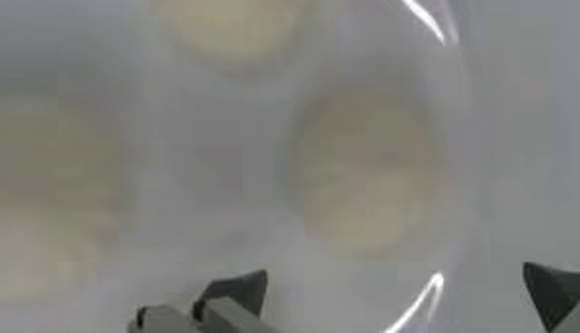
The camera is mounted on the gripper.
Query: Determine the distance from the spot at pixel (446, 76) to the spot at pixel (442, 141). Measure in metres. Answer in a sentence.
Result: The distance of the spot at pixel (446, 76) from the spot at pixel (442, 141) is about 0.037 m.
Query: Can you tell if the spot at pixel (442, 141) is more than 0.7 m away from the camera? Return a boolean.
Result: False
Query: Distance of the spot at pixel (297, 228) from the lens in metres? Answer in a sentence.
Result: The range from the camera to the spot at pixel (297, 228) is 0.329 m.
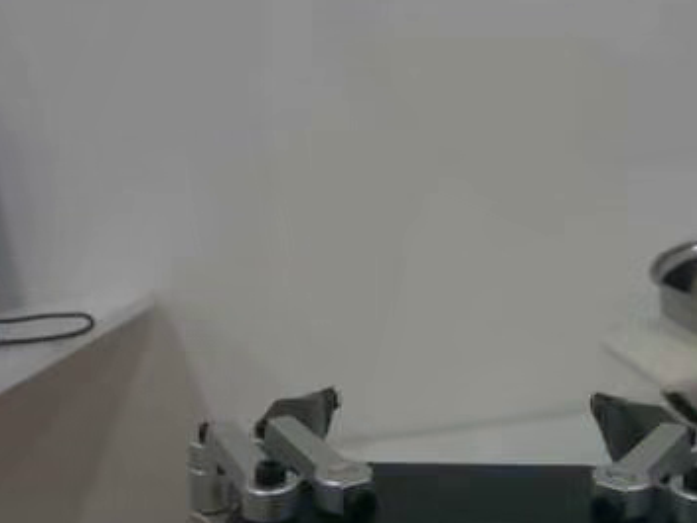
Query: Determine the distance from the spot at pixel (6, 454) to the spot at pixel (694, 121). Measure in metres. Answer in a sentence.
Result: The distance of the spot at pixel (6, 454) from the spot at pixel (694, 121) is about 0.850 m.
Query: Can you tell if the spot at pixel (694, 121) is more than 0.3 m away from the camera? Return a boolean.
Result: True
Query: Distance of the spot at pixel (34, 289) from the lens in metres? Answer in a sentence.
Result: The range from the camera to the spot at pixel (34, 289) is 0.767 m.
